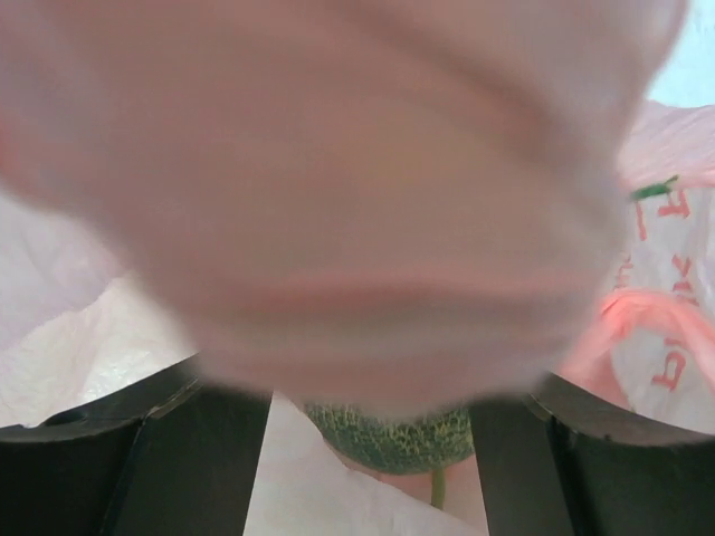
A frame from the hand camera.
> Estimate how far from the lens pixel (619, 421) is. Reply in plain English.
The distance between the lens and pixel (619, 421) is 7.1 cm.
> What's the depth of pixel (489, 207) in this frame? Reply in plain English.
The z-distance from the camera to pixel (489, 207) is 15.1 cm.
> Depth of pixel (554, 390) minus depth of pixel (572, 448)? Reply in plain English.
Pixel (554, 390) sits deeper in the scene than pixel (572, 448), by 2.9 cm.
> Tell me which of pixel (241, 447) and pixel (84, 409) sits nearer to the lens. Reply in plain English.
Comparing pixel (241, 447) with pixel (84, 409), the nearer to the camera is pixel (84, 409).
